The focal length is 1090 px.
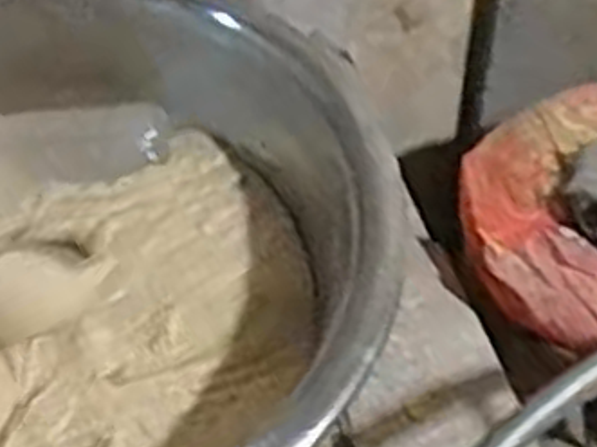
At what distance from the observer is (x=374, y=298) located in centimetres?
76.9

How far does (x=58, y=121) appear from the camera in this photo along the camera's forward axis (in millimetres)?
982

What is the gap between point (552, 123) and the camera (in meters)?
1.026

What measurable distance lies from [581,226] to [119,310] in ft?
1.239

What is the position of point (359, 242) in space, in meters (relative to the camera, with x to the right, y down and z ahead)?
(0.041, 0.013, 0.809)

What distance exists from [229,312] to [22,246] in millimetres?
197

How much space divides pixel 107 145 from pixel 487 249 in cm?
33.7

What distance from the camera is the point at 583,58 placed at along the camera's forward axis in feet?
4.115

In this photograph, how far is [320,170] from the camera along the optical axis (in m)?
0.957

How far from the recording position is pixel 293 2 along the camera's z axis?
3.363 ft

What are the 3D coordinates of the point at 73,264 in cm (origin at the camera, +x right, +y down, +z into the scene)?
(-16.1, 3.0, 76.7)

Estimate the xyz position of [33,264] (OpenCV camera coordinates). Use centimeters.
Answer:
(-18.6, 2.9, 75.0)

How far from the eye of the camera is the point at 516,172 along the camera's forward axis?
0.985m

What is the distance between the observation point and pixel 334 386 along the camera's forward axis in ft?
2.372

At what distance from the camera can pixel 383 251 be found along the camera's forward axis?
0.790 metres
